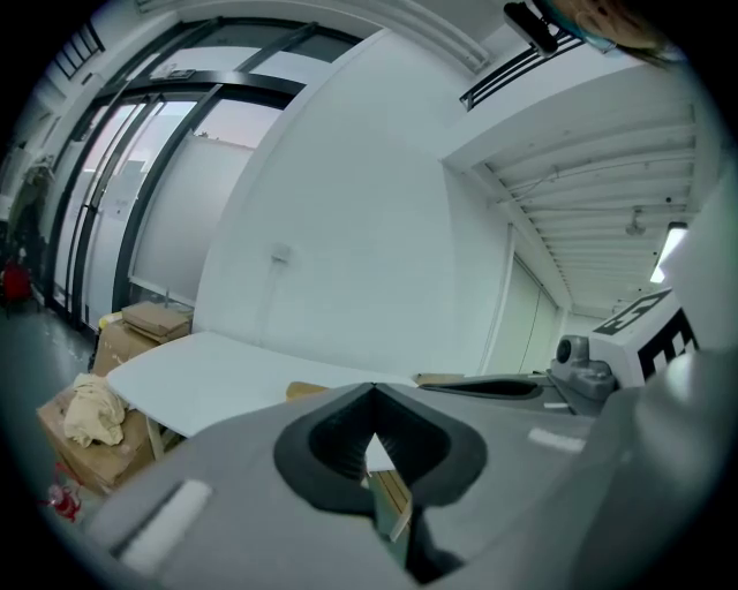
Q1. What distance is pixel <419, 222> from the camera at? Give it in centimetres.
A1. 108.8cm

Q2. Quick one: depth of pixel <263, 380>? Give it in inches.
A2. 20.7in

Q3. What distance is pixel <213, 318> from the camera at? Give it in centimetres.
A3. 70.0cm

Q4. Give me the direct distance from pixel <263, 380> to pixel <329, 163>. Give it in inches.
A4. 44.2in

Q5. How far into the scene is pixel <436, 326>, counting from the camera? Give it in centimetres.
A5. 122.7cm

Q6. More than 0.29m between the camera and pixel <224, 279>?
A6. yes

